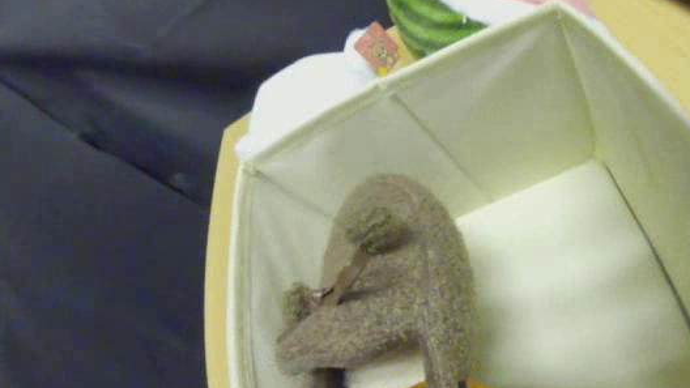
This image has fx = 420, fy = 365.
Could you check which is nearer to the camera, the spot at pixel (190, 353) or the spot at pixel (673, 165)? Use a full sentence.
Of the spot at pixel (190, 353) and the spot at pixel (673, 165), the camera is closer to the spot at pixel (673, 165).
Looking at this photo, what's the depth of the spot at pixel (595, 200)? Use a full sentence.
Looking through the camera, the spot at pixel (595, 200) is about 24.5cm away.
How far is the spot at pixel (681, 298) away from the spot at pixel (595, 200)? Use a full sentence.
The direct distance between the spot at pixel (681, 298) and the spot at pixel (595, 200) works out to 9.9cm.
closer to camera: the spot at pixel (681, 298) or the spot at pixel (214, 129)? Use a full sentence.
Of the spot at pixel (681, 298) and the spot at pixel (214, 129), the camera is closer to the spot at pixel (681, 298).
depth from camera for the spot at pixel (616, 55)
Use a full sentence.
In camera coordinates, the spot at pixel (616, 55) has a depth of 12.6cm.
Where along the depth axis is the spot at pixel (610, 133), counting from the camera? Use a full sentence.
The spot at pixel (610, 133) appears at a camera distance of 19.5cm.
